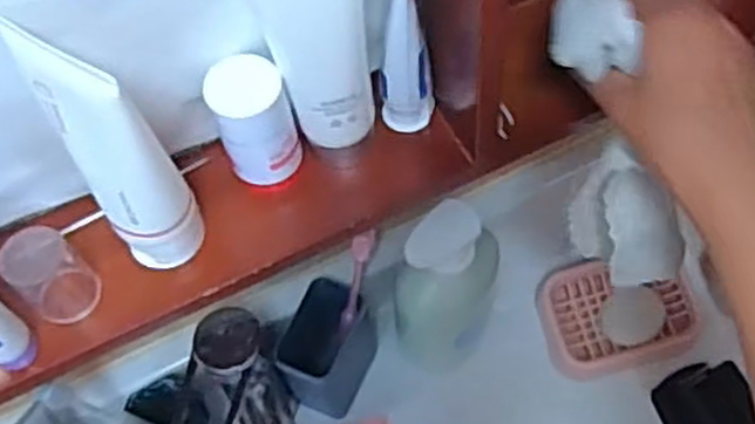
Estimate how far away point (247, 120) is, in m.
0.424
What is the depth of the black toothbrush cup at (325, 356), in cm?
65.3
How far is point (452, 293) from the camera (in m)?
0.606
